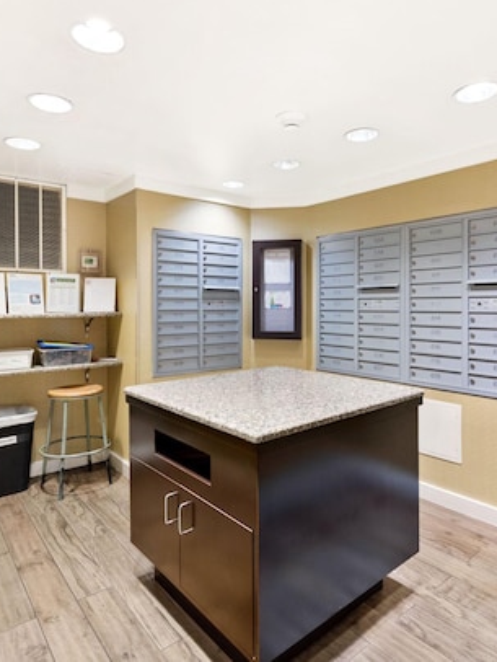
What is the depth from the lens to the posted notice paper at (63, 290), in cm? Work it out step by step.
Edges: (63, 272), (63, 313)
True size parallel to the image plane ≈ 31.8 cm
Apparent size = 313 − 272 = 41 px
Focal length ≈ 440 px
Depth = focal length × true size / apparent size = 440 × 31.8 / 41 = 341.3 cm
